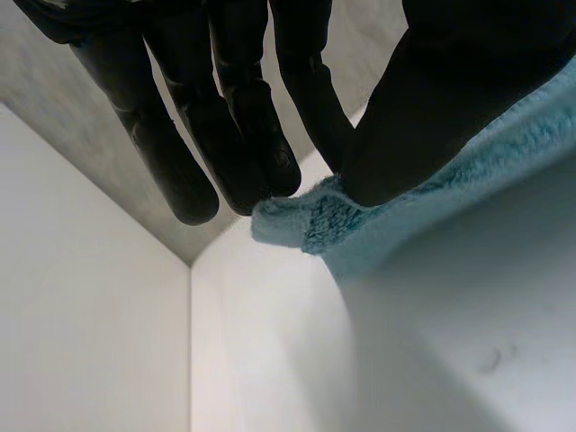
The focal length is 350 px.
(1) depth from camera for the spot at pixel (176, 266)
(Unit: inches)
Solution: 26.7 inches
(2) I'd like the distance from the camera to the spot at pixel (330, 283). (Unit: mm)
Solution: 380 millimeters
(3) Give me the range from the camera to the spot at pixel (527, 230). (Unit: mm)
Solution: 263 millimeters
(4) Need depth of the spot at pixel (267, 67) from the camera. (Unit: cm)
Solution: 67.0 centimeters
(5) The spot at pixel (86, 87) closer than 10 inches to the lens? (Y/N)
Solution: N
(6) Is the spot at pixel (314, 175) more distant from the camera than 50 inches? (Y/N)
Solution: N
